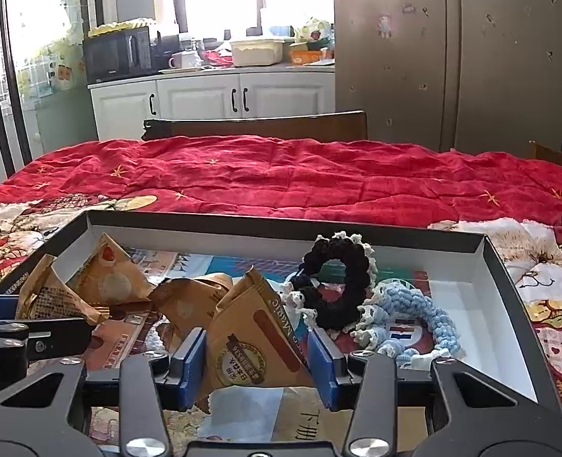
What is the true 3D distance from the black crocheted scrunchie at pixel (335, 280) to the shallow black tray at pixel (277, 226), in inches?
~2.3in
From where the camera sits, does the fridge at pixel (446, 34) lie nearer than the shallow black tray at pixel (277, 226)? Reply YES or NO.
NO
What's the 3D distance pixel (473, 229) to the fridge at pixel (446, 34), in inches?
~43.3in
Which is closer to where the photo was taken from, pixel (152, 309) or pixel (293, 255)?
Pixel (152, 309)
